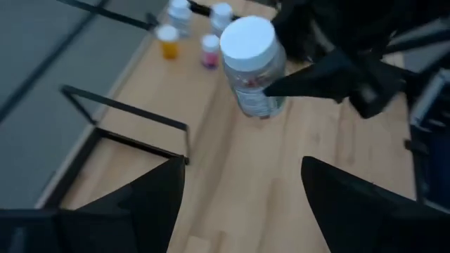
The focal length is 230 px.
**Question:** Distance from the jaw tips to the white cap @ [249, 45] along the approach axis? (Unit: metres) Return JSON.
**Answer:** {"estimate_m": 0.120}

**Question:** lateral/vertical alignment correction for the white cap @ [249, 45]
(Unit: metres) Return JSON. Positive means right and down.
**Answer:** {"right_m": 0.010, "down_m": -0.056}

